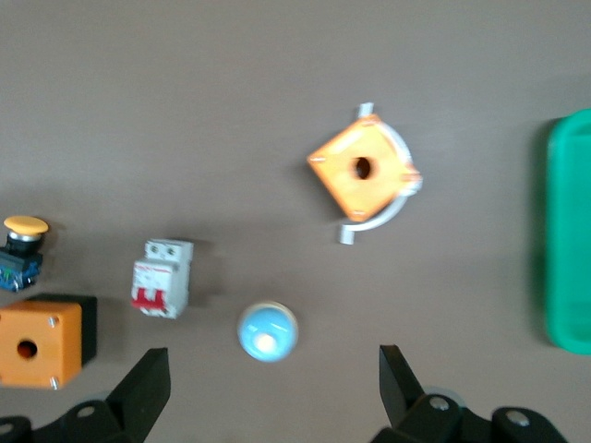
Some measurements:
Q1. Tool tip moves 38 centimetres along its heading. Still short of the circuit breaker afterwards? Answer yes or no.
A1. No

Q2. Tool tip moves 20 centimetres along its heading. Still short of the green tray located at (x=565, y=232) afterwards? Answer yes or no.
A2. Yes

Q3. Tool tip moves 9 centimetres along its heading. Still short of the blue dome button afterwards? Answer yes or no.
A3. Yes

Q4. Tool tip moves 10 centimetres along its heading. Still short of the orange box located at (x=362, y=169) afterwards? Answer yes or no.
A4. Yes

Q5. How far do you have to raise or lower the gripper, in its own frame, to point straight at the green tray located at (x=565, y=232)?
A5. 2.1 centimetres up

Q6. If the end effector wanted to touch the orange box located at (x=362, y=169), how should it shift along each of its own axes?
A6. 7.5 centimetres to the right; 9.0 centimetres up; 19.1 centimetres forward

